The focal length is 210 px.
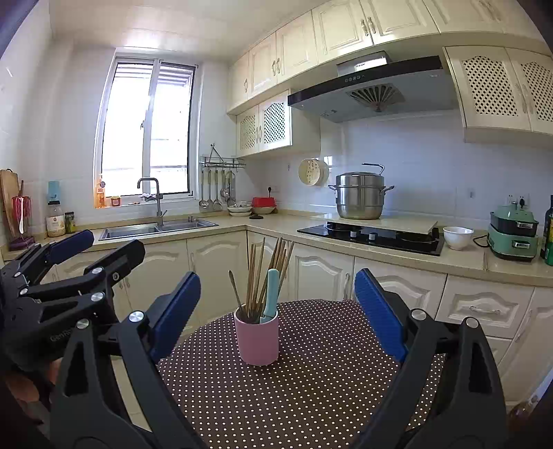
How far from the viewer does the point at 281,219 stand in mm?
1624

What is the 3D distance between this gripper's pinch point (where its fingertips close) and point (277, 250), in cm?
29.1

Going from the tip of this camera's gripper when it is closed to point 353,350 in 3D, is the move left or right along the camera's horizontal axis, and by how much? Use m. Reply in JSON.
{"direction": "right", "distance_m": 0.157}

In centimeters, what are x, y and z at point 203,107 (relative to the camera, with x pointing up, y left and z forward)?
(95.8, 66.8, 167.8)

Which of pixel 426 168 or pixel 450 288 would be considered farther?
pixel 426 168

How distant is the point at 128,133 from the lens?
1.364 meters

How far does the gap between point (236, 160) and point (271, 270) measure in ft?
5.677

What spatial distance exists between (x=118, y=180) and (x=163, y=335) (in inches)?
71.81

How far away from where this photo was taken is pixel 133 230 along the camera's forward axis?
1.174 m

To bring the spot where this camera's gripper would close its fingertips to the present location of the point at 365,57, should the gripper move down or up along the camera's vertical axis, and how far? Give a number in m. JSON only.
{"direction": "up", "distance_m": 0.869}

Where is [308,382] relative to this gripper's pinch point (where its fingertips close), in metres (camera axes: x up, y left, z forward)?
(-0.258, -0.053, 0.154)

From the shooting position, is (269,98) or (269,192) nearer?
(269,98)

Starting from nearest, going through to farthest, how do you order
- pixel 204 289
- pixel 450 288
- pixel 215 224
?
pixel 450 288 → pixel 204 289 → pixel 215 224

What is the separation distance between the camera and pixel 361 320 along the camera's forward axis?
45.9cm

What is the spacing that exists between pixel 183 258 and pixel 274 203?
3.406ft

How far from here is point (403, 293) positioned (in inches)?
26.50

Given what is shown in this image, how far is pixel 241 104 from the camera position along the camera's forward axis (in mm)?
1632

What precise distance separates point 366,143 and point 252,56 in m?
1.222

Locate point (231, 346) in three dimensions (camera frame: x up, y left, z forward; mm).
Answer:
(-285, 99, 385)

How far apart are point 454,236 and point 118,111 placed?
234.9 centimetres

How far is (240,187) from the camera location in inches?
78.86

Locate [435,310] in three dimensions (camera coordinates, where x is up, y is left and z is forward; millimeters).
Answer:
(-357, -581, 562)

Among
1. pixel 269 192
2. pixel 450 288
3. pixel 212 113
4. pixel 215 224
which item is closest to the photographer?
pixel 450 288

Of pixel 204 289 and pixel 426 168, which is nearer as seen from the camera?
pixel 426 168

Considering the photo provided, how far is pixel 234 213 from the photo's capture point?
1833 millimetres

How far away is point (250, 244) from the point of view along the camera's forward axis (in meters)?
1.415

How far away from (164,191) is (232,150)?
72.9 centimetres
